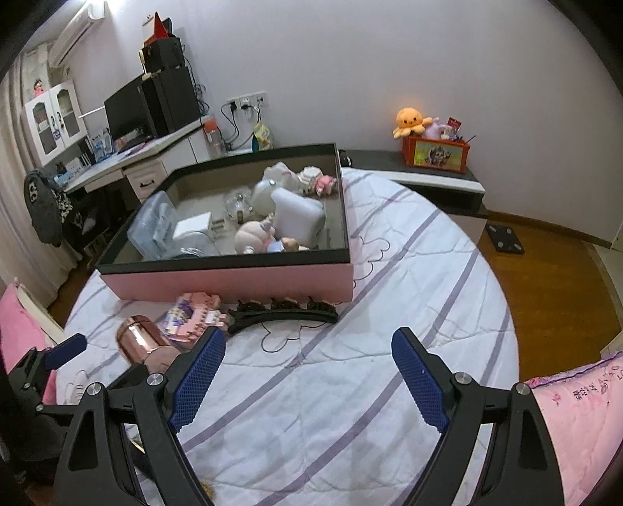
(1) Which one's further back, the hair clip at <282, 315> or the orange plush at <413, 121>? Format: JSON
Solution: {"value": "orange plush"}
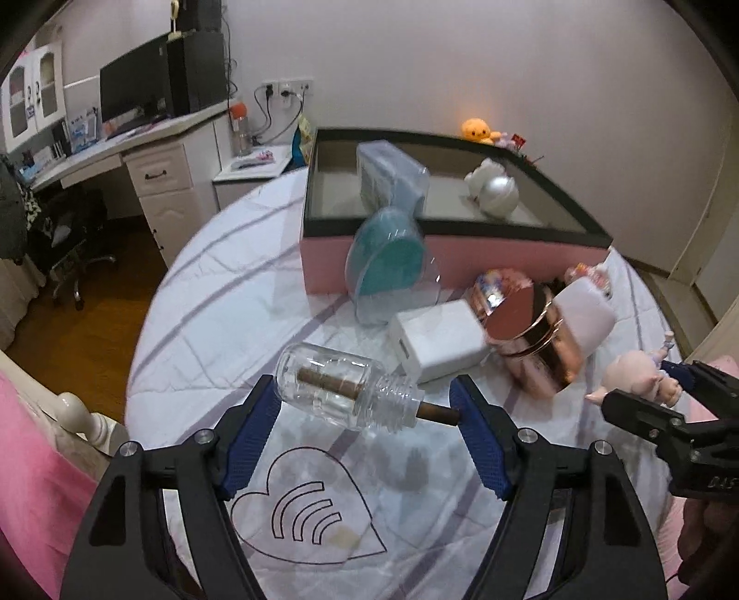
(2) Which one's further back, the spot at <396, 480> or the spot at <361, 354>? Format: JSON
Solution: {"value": "spot at <361, 354>"}
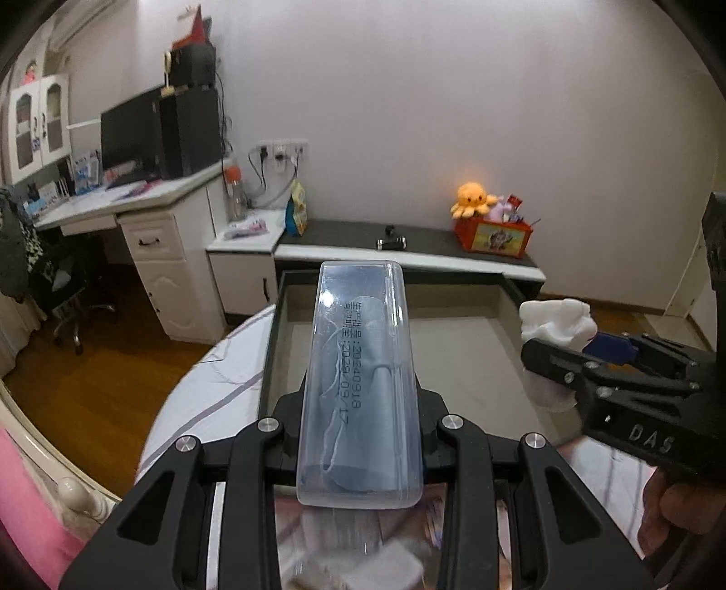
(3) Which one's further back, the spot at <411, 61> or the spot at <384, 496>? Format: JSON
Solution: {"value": "spot at <411, 61>"}
